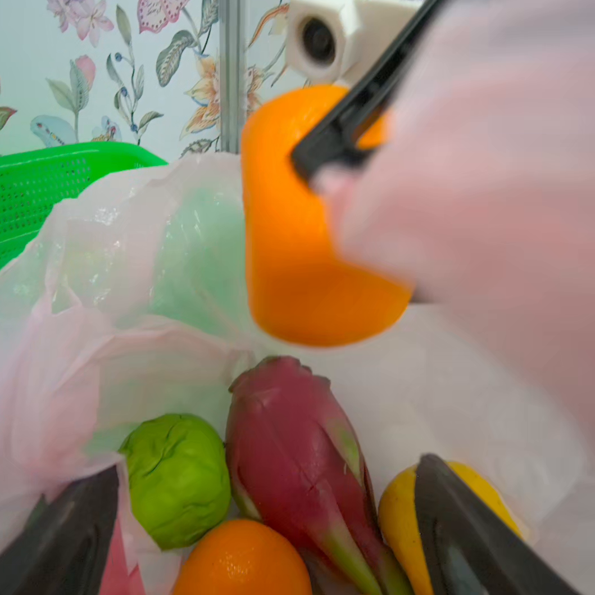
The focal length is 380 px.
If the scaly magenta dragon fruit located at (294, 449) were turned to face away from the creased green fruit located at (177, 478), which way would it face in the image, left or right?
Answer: right
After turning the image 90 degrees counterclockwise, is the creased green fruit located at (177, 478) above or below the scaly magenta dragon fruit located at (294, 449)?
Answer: below
